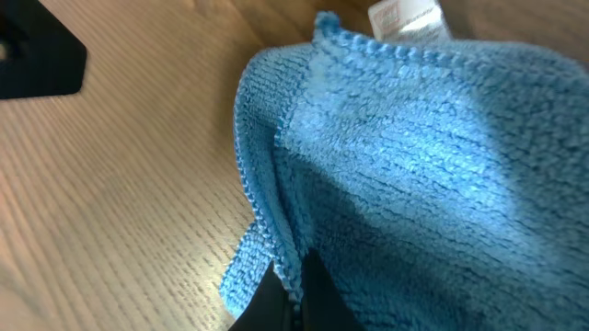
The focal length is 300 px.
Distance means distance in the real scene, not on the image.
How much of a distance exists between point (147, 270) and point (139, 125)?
8.1cm

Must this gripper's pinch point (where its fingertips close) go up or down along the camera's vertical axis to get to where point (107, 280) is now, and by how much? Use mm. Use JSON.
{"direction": "down", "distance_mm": 25}

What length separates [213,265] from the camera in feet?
0.457

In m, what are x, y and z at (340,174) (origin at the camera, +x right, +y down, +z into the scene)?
(0.016, 0.003, 0.100)

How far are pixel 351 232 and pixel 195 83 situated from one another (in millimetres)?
123

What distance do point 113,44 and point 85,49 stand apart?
131 mm

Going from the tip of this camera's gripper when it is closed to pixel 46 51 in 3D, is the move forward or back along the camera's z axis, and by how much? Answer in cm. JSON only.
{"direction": "back", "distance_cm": 2.0}

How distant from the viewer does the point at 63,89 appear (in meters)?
0.080

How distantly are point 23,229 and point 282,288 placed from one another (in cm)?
18.7

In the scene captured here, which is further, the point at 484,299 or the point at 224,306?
the point at 224,306

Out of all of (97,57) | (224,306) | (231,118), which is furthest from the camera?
(97,57)

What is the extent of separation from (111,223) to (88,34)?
0.441 ft

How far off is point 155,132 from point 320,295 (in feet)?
0.453

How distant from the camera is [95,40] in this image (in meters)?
0.198

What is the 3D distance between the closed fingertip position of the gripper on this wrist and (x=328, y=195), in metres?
0.028

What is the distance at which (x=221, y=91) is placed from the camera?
16.2cm

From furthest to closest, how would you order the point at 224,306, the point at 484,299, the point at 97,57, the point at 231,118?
1. the point at 97,57
2. the point at 231,118
3. the point at 224,306
4. the point at 484,299

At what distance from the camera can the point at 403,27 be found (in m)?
0.097

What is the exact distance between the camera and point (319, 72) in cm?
10.4

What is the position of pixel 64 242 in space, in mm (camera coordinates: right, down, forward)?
(-126, 43, 165)

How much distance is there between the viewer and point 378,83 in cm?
9.7

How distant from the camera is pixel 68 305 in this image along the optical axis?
15.4 cm

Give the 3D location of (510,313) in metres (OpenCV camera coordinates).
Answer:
(0.061, 0.042, 0.083)

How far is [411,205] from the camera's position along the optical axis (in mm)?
92

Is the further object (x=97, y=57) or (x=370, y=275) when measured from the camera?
(x=97, y=57)

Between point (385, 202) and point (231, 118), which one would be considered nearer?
point (385, 202)

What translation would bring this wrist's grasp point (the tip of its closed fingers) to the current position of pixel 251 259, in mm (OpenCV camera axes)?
(-14, -1, 11)
